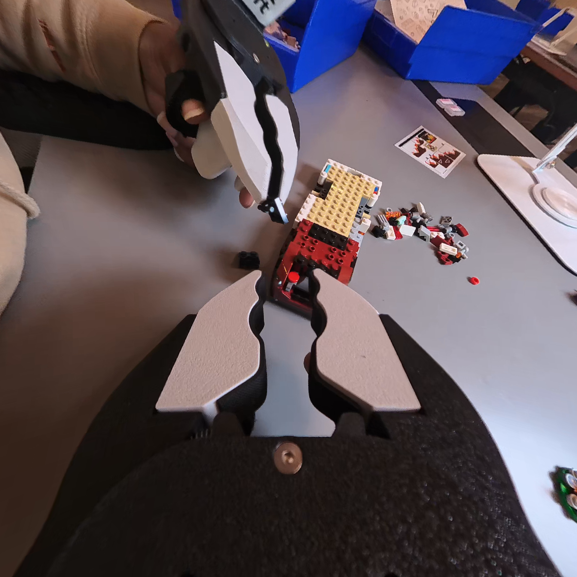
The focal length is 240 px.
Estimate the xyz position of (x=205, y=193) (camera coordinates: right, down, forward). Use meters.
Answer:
(-0.079, -0.090, 0.229)

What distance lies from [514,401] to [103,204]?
14.43 inches

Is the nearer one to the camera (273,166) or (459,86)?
(273,166)

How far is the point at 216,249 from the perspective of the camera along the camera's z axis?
202mm

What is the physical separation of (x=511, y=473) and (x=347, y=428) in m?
0.194

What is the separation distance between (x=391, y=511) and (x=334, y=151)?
1.118 ft

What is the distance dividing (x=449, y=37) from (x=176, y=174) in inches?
21.51

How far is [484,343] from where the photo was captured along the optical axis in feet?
0.689

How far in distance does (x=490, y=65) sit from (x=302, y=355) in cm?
74.6

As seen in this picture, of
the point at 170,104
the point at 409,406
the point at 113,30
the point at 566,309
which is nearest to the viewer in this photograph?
the point at 409,406

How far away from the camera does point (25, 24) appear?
18.9 centimetres

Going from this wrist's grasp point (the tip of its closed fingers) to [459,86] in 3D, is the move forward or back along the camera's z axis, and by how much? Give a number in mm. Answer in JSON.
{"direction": "forward", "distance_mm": 378}

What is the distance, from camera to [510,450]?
0.556ft

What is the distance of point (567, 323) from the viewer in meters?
0.241

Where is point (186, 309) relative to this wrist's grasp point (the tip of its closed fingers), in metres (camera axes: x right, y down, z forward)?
(-0.073, 0.023, 0.029)

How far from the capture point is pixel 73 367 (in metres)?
0.143

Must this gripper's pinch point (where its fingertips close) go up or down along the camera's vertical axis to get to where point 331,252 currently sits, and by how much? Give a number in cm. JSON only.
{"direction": "up", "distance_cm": 2.0}

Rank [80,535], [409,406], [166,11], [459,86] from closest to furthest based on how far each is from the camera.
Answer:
[80,535], [409,406], [166,11], [459,86]

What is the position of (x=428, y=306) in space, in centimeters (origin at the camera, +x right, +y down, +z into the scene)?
(12.5, 1.7, 21.7)

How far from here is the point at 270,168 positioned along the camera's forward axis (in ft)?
0.467

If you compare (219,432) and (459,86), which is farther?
(459,86)

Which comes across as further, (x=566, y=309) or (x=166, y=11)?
(x=166, y=11)

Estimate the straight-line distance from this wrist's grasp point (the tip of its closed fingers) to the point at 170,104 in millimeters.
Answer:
127

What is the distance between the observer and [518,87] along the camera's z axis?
144.6 cm

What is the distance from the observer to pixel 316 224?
0.201 m

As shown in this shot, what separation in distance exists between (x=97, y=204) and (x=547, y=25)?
2398 mm

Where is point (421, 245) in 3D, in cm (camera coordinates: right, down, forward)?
(13.9, -4.5, 25.4)
